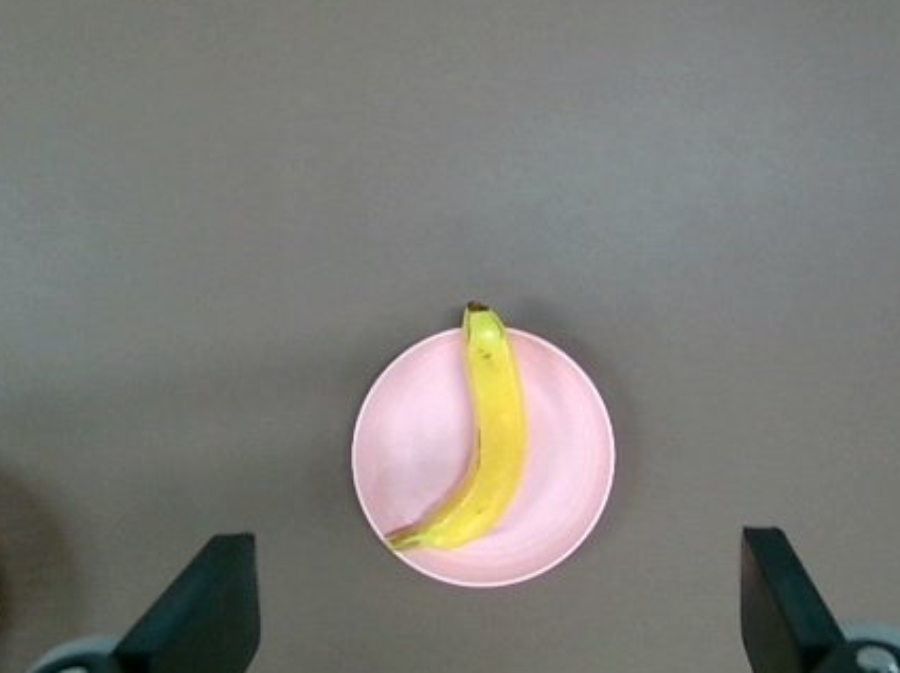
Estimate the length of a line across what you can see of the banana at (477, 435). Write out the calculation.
Physical size ≈ 16.0 cm
Edges: (439, 547), (509, 345)
Size in pixels = √((509 − 439)² + (547 − 345)²) = 214 px
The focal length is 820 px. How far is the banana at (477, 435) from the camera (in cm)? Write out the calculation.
Depth = focal length × physical size / size in pixels = 820 × 16.0 / 214 = 61.3 cm
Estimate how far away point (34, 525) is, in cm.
62.7
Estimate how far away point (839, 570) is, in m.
0.645
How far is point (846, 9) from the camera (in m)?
0.645
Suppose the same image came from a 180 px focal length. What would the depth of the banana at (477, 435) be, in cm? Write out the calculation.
Depth = focal length × physical size / size in pixels = 180 × 16.0 / 214 = 13.5 cm
